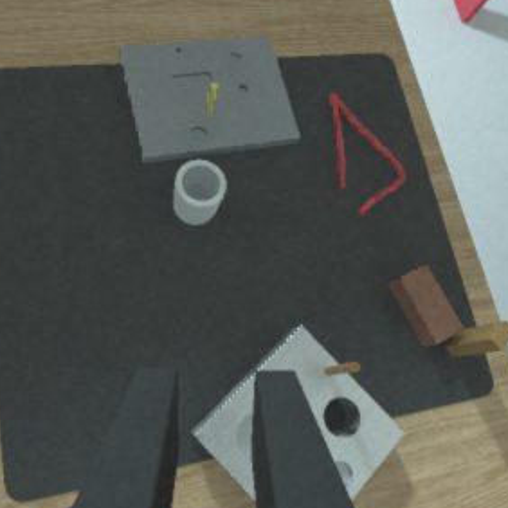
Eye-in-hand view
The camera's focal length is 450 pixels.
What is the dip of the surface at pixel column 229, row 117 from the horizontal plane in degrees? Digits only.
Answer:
0
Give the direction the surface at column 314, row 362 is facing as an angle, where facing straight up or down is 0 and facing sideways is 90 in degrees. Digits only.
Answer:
1
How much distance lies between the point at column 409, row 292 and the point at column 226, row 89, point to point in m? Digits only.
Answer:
0.238
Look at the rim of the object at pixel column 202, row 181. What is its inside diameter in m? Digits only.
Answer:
0.030
